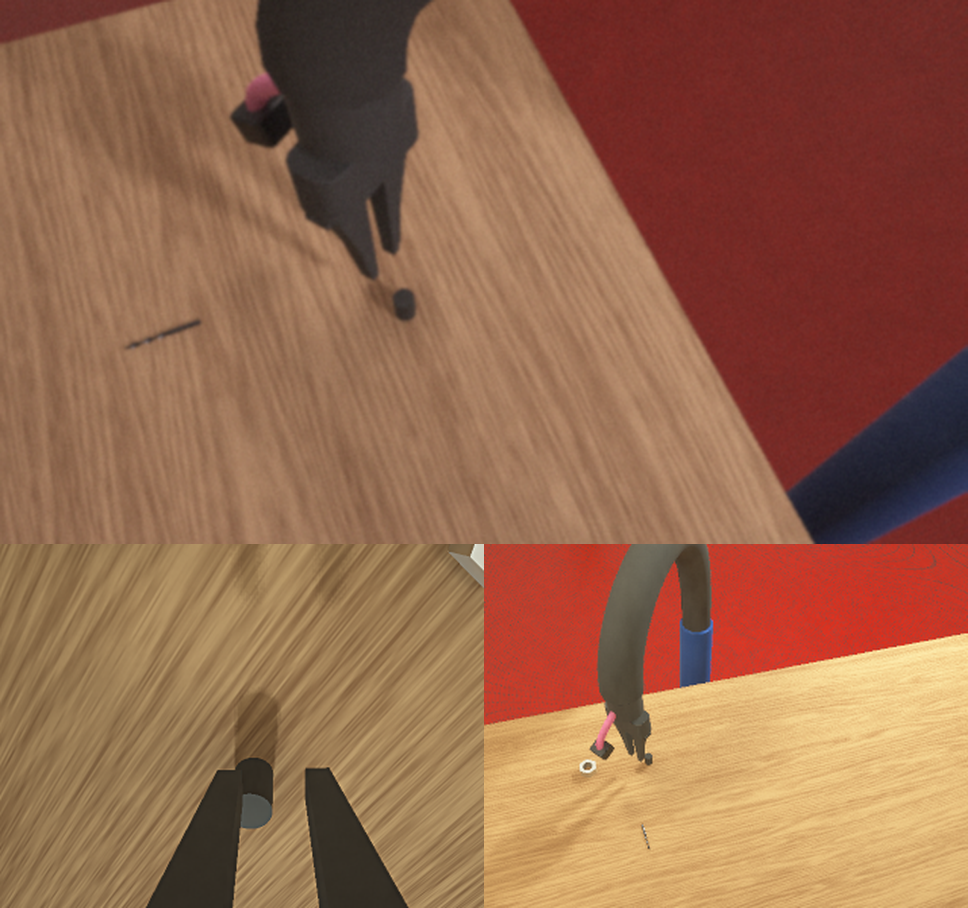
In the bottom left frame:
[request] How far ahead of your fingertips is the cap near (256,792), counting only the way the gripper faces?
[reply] about 18 millimetres
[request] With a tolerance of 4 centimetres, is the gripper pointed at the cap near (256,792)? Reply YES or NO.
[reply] YES
